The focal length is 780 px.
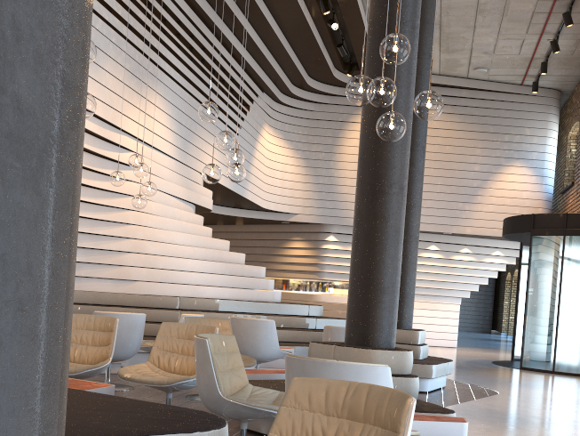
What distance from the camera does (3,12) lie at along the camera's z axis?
50 centimetres

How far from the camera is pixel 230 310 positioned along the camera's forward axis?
427 inches

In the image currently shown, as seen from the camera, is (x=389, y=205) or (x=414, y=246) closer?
(x=389, y=205)

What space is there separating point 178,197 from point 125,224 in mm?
1738

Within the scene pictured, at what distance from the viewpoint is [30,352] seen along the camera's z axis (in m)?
0.52

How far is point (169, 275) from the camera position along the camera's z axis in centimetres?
1051

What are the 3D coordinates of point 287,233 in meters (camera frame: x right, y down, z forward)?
(-0.07, 0.39, 19.03)

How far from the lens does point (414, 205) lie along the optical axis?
10.1 meters

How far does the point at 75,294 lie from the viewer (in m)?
9.70

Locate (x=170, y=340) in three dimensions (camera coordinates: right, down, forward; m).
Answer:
(-0.94, 0.97, 6.13)

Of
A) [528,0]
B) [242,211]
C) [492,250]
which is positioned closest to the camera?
[528,0]

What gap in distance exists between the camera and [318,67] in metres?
16.7

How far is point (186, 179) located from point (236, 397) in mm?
7446

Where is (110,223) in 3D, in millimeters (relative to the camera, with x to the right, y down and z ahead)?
(-2263, 75, 9869)

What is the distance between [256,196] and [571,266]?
6.40 meters

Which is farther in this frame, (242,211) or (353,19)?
(242,211)

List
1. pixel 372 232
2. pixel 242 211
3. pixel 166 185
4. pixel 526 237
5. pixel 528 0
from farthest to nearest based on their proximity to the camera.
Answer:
pixel 242 211, pixel 526 237, pixel 528 0, pixel 166 185, pixel 372 232

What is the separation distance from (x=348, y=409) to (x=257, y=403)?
185cm

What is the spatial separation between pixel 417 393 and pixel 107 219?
18.0 ft

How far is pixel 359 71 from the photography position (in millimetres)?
17505

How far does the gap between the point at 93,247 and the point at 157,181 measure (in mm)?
1490

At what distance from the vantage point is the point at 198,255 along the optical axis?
1110 centimetres

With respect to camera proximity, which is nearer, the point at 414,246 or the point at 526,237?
the point at 414,246
